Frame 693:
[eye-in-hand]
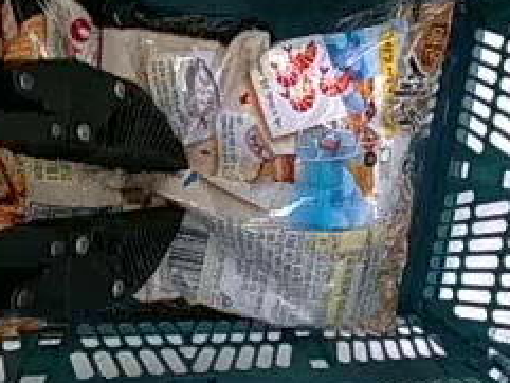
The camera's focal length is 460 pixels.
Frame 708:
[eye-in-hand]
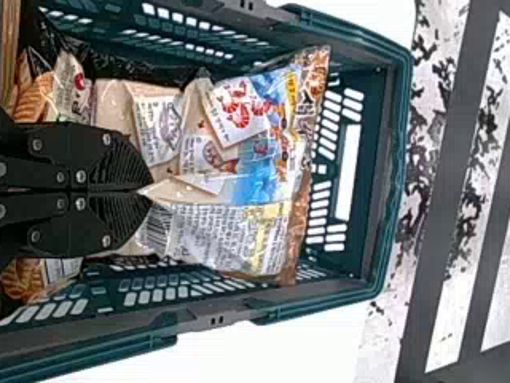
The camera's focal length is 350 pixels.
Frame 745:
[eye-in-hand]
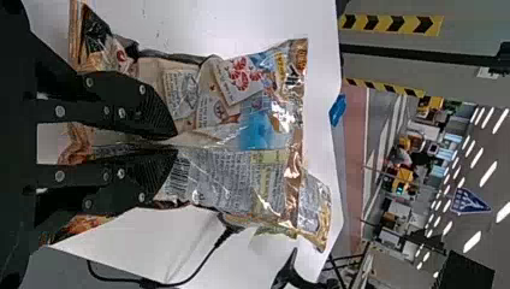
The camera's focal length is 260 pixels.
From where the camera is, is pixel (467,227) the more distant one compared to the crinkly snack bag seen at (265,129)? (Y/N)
Y.
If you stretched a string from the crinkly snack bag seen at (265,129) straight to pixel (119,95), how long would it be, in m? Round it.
0.12
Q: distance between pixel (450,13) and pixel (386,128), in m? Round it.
4.74
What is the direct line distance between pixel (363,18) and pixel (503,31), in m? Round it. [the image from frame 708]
2.30
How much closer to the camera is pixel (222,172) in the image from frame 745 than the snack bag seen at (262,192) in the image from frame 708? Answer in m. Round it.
0.04
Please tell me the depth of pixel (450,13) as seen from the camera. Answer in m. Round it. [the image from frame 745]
1.89
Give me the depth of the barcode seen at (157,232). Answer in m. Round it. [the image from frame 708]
0.26
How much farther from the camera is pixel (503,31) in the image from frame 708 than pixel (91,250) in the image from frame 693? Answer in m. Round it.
1.94
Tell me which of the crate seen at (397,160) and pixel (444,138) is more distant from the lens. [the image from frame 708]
pixel (444,138)
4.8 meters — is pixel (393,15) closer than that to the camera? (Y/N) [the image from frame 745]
Y.
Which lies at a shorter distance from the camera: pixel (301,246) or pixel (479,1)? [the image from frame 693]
pixel (301,246)
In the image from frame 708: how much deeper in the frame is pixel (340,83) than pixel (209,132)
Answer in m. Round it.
0.10
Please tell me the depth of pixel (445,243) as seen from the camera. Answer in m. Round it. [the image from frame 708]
2.12
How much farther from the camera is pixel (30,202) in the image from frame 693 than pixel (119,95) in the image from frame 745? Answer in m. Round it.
0.05
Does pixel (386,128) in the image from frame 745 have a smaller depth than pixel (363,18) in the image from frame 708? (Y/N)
N.
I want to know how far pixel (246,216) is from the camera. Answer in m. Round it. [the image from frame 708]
0.26
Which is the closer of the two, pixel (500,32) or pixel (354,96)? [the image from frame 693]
pixel (354,96)
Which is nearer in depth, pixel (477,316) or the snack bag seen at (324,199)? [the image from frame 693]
snack bag seen at (324,199)
